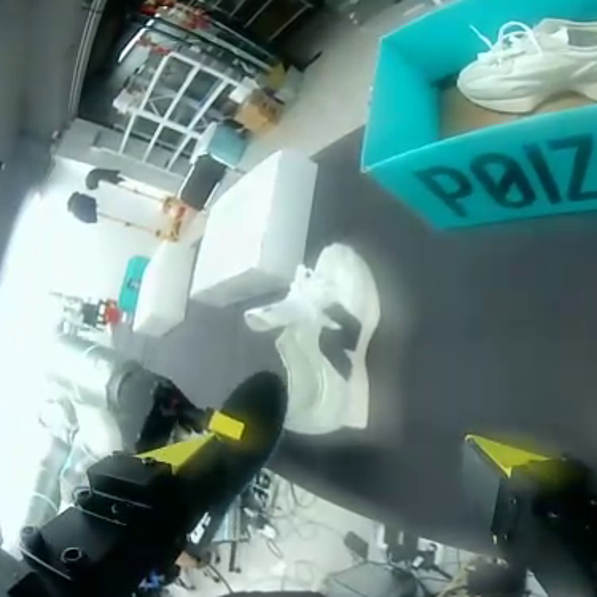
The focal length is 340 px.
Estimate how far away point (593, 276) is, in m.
0.284
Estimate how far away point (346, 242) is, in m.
0.578
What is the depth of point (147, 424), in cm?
36.0
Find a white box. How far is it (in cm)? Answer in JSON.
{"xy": [255, 234], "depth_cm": 61.9}
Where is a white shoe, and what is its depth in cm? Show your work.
Pixel: (333, 298)
Edges: (297, 267), (357, 427)
Span in the image = √((357 - 297)² + (427 - 267)²) = 171 px
True span ≈ 24.9 cm
Depth = focal length · true span / span in the image = 340 · 24.9 / 171 = 49.5 cm
